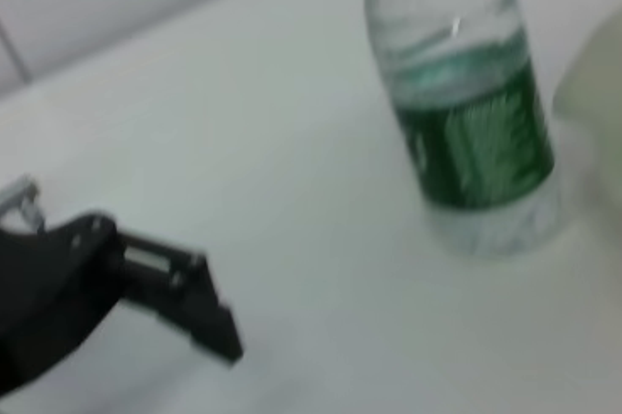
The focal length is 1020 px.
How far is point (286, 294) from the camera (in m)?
0.47
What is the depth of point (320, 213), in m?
0.51
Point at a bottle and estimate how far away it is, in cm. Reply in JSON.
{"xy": [441, 9], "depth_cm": 37.3}
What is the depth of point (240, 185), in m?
0.56
